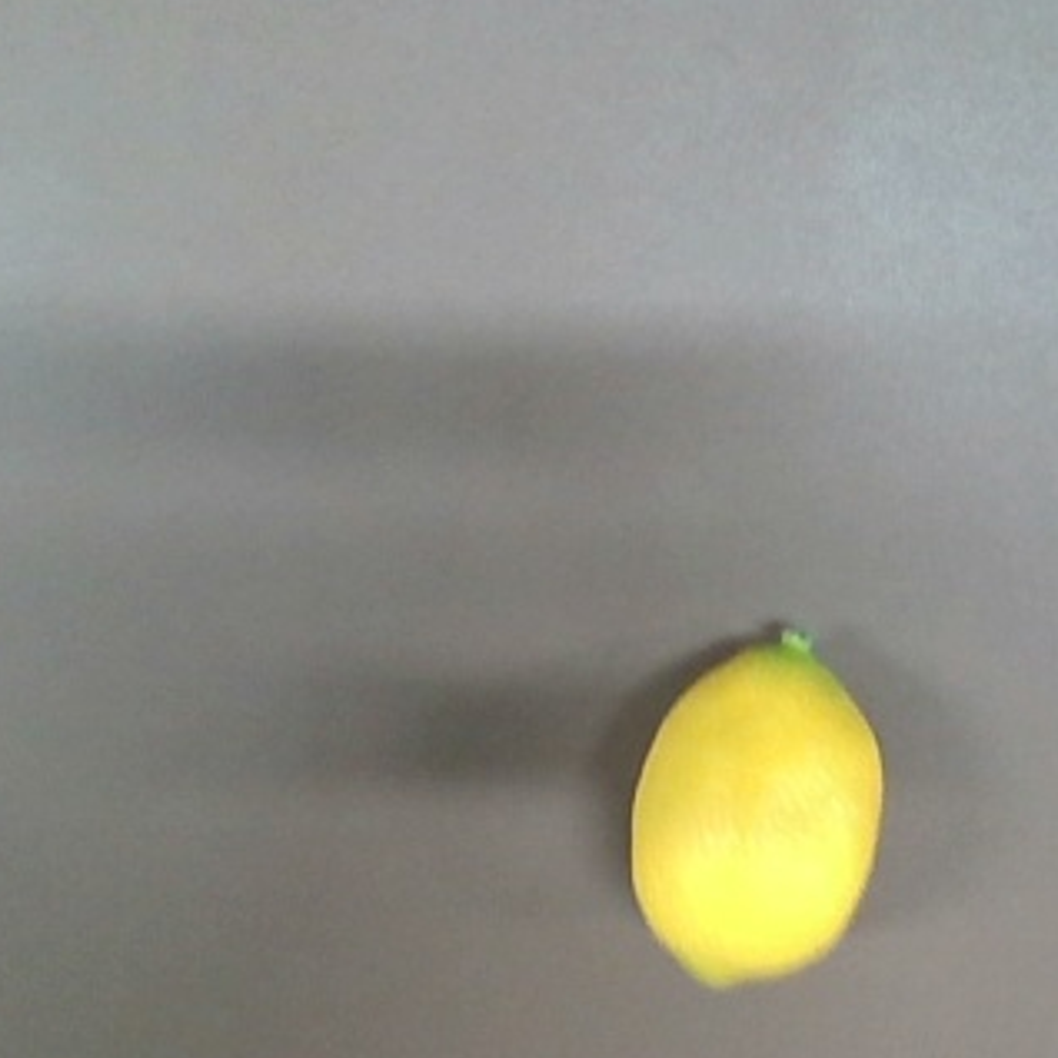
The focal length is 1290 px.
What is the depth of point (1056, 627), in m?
0.328
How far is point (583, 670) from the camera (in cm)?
33.6
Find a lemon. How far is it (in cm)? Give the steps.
Position in the image: (763, 816)
Edges: (756, 647), (756, 979)
Apparent span = 979 - 647 = 332 px
Real span ≈ 7.7 cm
Depth = focal length · real span / apparent span = 1290 · 7.7 / 332 = 29.9 cm
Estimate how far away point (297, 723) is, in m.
0.343
